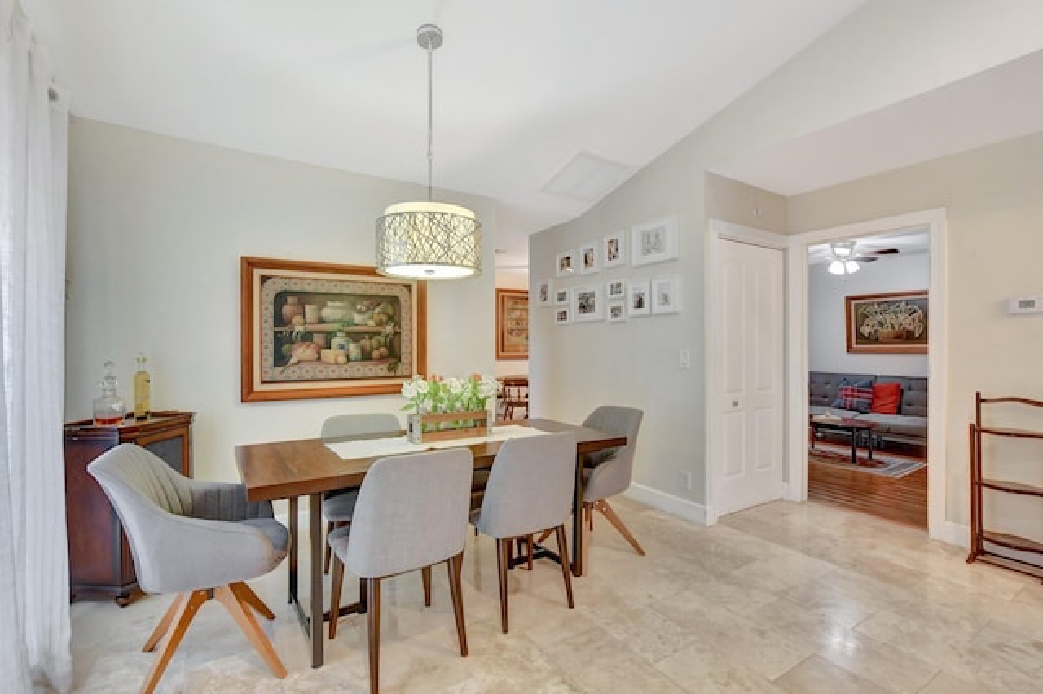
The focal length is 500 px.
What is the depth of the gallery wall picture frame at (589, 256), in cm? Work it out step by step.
Edges: (590, 243), (589, 273)
Actual size ~ 28.0 cm
Apparent size = sqrt((590 - 589)**2 + (273 - 243)**2) = 30 px
Distance = focal length * actual size / apparent size = 500 * 28.0 / 30 = 466.7 cm
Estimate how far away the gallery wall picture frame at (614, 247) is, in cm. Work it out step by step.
Edges: (613, 234), (615, 266)
Actual size ~ 27.2 cm
Apparent size = sqrt((615 - 613)**2 + (266 - 234)**2) = 32 px
Distance = focal length * actual size / apparent size = 500 * 27.2 / 32 = 425.0 cm
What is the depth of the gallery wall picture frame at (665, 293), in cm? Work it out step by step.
Edges: (665, 277), (665, 313)
Actual size ~ 27.3 cm
Apparent size = 313 - 277 = 36 px
Distance = focal length * actual size / apparent size = 500 * 27.3 / 36 = 379.2 cm
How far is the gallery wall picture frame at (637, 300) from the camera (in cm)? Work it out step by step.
Edges: (638, 281), (639, 316)
Actual size ~ 28.2 cm
Apparent size = sqrt((639 - 638)**2 + (316 - 281)**2) = 35 px
Distance = focal length * actual size / apparent size = 500 * 28.2 / 35 = 402.9 cm
